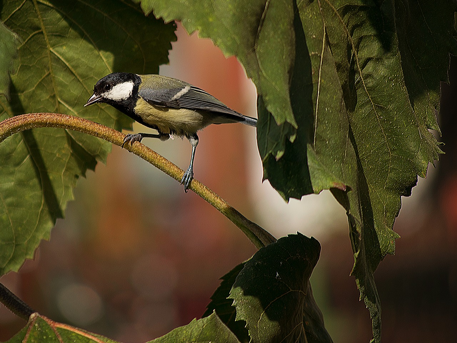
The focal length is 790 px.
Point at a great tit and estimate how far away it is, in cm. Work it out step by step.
Pixel: (165, 108)
Opposite edges: (95, 86), (255, 125)
Size in pixels = √((255 - 95)² + (125 - 86)²) = 165 px
True size ≈ 11.0 cm
Depth = focal length × true size / size in pixels = 790 × 11.0 / 165 = 52.7 cm
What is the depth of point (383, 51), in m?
0.344
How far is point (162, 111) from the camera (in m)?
0.527
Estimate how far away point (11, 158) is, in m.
0.401
